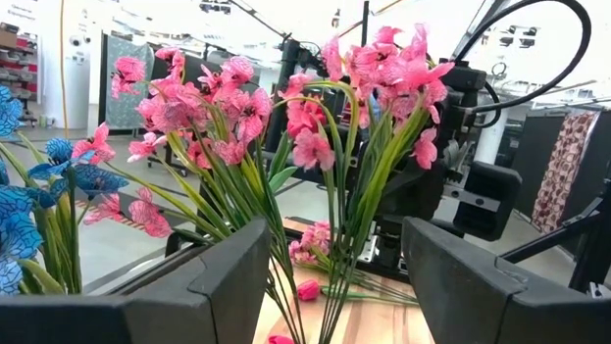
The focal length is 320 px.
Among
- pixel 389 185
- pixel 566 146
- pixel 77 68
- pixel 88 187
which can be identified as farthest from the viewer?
pixel 77 68

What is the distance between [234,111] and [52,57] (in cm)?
593.8

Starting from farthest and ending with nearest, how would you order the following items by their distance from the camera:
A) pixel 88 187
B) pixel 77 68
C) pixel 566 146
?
1. pixel 77 68
2. pixel 566 146
3. pixel 88 187

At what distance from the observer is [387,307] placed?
56.9 centimetres

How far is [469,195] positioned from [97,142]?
0.28 meters

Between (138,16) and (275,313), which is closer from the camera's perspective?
(275,313)

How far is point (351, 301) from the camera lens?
1.874 ft

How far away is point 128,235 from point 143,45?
390.3cm

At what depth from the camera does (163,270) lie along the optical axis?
545 millimetres

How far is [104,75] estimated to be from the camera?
194.98 inches

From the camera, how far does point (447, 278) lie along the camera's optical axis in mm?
77

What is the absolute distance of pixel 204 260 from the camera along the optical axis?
7.3 centimetres

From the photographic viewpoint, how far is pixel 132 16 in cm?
490.3

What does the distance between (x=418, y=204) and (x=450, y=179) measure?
0.04 meters

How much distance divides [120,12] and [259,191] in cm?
596.1

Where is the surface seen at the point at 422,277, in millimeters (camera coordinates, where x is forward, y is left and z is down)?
(90, -34, 30)

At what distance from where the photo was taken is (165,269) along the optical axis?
21.66 inches

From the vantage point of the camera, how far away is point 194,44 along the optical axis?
506.1cm

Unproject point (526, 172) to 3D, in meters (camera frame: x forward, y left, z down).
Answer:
(4.837, -3.419, 0.000)

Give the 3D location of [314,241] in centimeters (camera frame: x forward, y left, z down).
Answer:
(65.2, -1.8, 14.3)

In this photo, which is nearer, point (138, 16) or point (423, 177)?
point (423, 177)

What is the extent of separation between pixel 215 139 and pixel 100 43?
5.87 metres

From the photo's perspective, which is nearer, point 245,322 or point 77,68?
point 245,322
